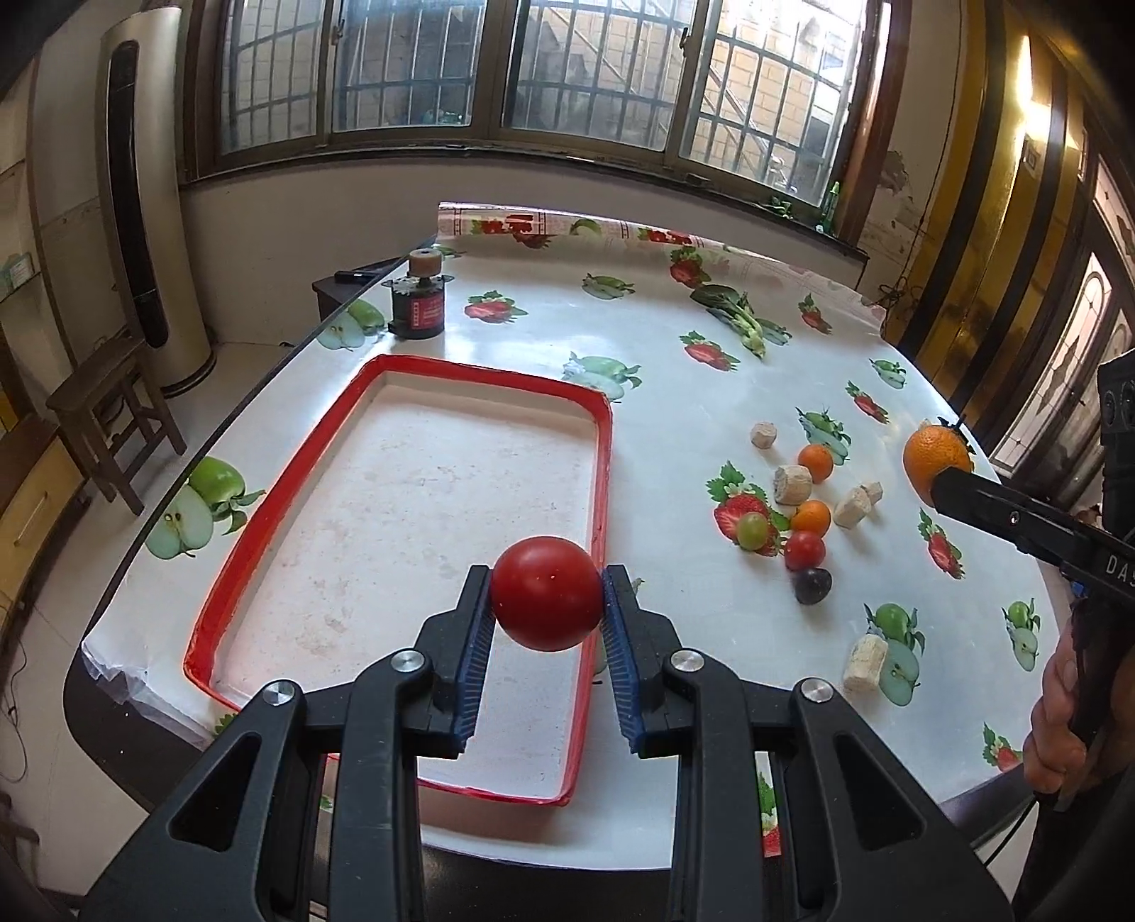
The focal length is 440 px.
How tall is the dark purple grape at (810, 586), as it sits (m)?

0.023 meters

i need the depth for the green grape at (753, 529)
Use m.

0.283 meters

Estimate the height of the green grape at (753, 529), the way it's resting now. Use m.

0.021 meters

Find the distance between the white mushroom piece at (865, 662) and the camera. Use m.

0.208 meters

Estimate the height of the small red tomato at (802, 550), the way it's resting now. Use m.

0.027 meters

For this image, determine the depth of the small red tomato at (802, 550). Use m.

0.269 meters

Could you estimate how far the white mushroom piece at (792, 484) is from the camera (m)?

0.312 meters

